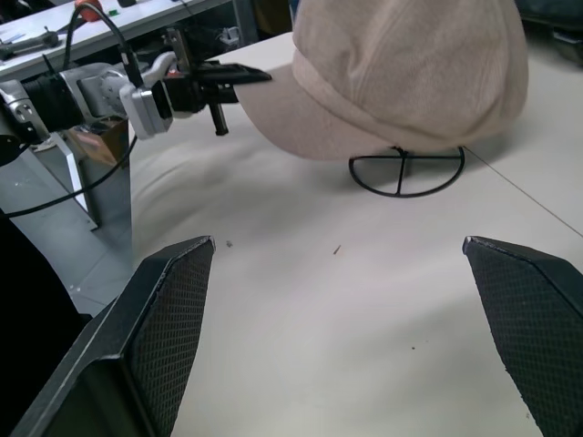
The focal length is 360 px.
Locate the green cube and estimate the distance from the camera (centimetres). I don't see any green cube in this image.
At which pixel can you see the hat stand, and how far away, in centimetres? (406,170), 38.0 cm
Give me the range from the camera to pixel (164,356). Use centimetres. Approx. 6.7 cm.
